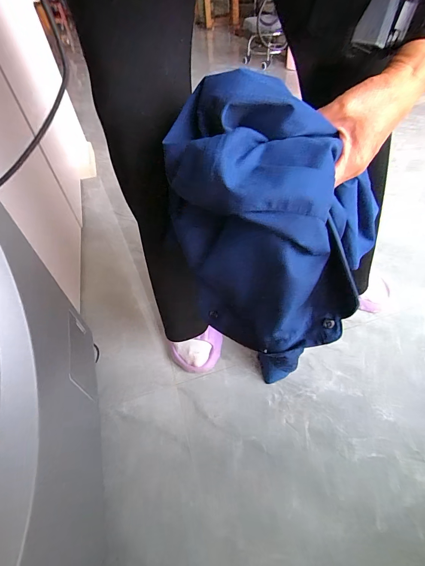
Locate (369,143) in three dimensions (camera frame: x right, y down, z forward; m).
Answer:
(0.145, -0.128, 0.271)

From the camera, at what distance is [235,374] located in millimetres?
594

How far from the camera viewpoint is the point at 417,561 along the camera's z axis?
39.8 cm

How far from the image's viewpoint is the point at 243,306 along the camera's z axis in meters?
0.290

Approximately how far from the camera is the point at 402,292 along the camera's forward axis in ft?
2.688

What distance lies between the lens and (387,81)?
0.258 metres

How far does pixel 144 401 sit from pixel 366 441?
1.319 ft

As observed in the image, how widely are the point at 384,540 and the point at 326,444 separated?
134 millimetres

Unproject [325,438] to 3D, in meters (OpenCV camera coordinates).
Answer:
(0.193, 0.267, 0.503)

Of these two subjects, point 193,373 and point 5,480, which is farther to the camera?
point 193,373

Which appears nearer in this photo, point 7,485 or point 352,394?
point 7,485

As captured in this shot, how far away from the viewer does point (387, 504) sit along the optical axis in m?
0.448

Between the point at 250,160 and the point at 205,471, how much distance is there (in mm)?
486

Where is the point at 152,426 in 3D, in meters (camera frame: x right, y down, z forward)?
(-0.109, 0.262, 0.537)

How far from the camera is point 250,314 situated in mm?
284

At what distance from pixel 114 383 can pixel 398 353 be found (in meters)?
0.580

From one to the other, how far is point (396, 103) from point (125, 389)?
607mm

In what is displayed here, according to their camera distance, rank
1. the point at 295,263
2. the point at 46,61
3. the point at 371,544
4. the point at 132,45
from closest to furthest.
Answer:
the point at 295,263 < the point at 132,45 < the point at 371,544 < the point at 46,61

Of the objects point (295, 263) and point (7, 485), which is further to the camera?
point (7, 485)

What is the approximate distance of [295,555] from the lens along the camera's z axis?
409mm

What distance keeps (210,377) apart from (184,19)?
566 mm

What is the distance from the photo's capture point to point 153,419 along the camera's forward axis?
0.546 meters

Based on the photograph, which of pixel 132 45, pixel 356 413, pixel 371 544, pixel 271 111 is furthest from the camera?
pixel 356 413
